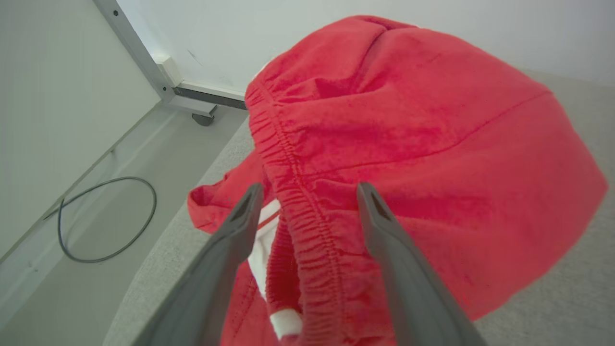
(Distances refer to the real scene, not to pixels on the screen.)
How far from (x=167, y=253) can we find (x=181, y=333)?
17.4 cm

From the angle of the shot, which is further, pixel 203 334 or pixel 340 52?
pixel 340 52

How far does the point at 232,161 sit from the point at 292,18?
45.7cm

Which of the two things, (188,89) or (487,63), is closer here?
(487,63)

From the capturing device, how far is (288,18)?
526mm

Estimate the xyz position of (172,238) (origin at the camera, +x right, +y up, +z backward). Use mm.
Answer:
(-122, -50, -206)

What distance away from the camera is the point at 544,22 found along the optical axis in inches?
14.49

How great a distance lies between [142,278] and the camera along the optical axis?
0.19 metres

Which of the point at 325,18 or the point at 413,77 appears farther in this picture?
the point at 325,18

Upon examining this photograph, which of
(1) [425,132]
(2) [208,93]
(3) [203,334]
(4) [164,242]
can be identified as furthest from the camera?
(2) [208,93]

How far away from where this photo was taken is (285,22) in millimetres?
536

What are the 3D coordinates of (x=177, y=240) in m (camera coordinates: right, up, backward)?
(-0.116, -0.051, -0.203)

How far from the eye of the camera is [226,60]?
0.68 metres

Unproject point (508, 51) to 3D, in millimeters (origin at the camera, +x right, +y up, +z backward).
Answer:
(379, 251, -422)

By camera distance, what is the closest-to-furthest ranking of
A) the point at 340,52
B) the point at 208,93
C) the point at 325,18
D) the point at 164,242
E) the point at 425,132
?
1. the point at 425,132
2. the point at 340,52
3. the point at 164,242
4. the point at 325,18
5. the point at 208,93

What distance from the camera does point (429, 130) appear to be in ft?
0.45

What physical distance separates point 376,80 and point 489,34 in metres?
0.44

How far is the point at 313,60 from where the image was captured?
157mm

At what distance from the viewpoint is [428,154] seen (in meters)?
0.13

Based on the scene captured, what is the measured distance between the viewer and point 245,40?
606 mm

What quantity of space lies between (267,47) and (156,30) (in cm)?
37.7

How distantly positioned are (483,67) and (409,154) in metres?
0.08

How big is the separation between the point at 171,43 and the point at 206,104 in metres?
0.21
